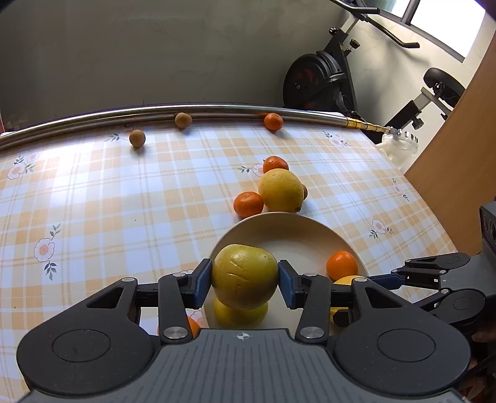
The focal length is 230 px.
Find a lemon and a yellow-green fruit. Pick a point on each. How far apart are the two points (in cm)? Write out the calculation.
Lemon: at (229, 318), depth ≈ 17.0 cm
Yellow-green fruit: at (245, 273), depth ≈ 12.6 cm
Gap across the image ≈ 5.2 cm
Depth gap = 17.0 − 12.6 = 4.4 cm
Total distance = √(gap across the image² + depth gap²) = √(5.2² + 4.4²) = 6.8 cm
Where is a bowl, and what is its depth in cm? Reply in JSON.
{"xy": [297, 238], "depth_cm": 27.5}
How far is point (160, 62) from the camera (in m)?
1.053
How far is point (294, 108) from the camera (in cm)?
129.5
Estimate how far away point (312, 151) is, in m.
0.421
